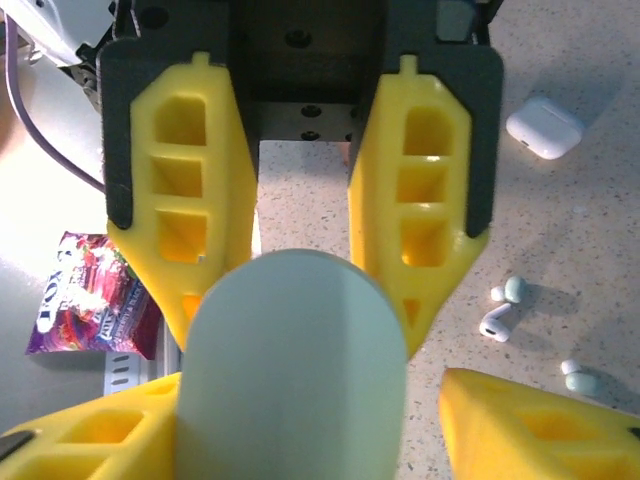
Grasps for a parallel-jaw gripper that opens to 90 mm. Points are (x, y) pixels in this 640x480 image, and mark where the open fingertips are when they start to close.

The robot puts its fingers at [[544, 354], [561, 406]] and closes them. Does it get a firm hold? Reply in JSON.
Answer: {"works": false, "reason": "slips"}

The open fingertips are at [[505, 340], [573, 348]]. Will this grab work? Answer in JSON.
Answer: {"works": false, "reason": "misses"}

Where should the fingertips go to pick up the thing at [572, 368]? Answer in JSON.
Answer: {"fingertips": [[567, 345], [592, 412]]}

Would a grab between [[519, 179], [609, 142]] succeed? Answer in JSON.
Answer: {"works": false, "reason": "slips"}

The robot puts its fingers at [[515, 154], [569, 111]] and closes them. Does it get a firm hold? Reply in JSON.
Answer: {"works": true}

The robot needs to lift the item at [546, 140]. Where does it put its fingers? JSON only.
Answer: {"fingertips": [[510, 158], [570, 105]]}

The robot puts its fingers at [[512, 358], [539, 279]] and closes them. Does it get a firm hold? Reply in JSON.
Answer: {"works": false, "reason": "slips"}

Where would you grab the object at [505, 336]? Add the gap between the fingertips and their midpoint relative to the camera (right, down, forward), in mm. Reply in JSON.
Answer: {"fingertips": [[468, 346], [535, 270]], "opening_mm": 82, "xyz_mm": [143, 51, 309]}

